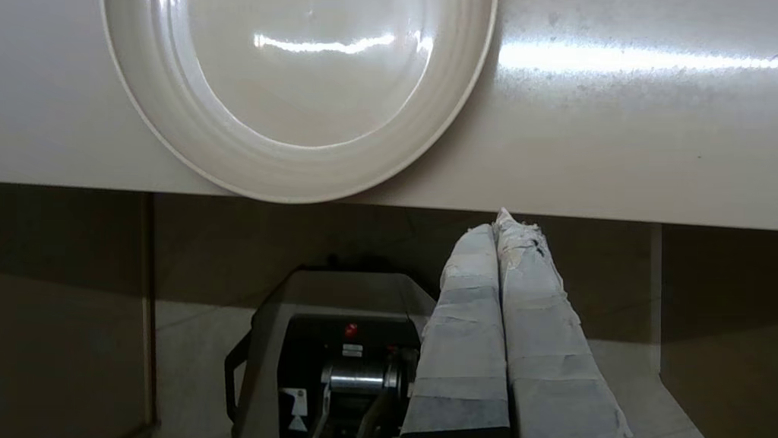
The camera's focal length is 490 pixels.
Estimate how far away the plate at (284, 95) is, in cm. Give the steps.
True span ≈ 18.0 cm
Edges: (129, 95), (468, 95)
Apparent span = 468 − 129 = 339 px
Distance from the camera = focal length × true span / apparent span = 490 × 18.0 / 339 = 26.0 cm
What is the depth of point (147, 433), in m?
1.248
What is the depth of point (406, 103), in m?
0.265
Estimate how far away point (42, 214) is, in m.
0.937
